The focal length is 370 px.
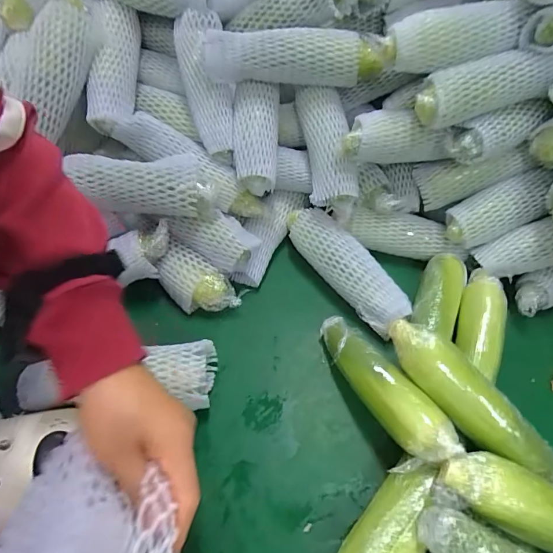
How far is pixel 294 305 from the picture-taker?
53.8cm

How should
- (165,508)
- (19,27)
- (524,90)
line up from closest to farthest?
1. (165,508)
2. (524,90)
3. (19,27)

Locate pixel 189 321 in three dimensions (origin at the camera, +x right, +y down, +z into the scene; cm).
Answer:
(-12.0, 6.1, 52.9)

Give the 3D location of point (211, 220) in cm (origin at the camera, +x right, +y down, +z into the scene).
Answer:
(-8.9, -7.8, 51.0)

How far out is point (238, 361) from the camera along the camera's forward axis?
0.493m

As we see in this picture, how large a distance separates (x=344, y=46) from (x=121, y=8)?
0.344 m

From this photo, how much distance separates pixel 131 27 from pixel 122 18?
0.052 feet

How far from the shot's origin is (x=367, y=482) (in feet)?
1.337

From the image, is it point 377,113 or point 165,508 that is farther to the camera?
point 377,113

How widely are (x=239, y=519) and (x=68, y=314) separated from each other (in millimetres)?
279

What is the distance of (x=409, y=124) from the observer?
17.95 inches

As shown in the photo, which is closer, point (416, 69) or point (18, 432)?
point (18, 432)

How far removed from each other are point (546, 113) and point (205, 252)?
19.31 inches

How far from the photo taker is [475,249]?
504 millimetres

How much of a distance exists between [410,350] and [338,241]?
185 millimetres

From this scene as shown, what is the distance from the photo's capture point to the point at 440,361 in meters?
0.374

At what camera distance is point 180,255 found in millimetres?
519

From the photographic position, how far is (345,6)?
19.11 inches

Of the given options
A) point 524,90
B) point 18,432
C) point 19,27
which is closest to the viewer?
point 18,432

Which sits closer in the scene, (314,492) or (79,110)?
(314,492)

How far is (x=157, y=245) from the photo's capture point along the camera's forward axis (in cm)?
50.4

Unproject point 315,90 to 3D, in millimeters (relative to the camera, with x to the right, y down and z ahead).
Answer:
(57, -267, 507)

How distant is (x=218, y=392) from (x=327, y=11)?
0.540 meters
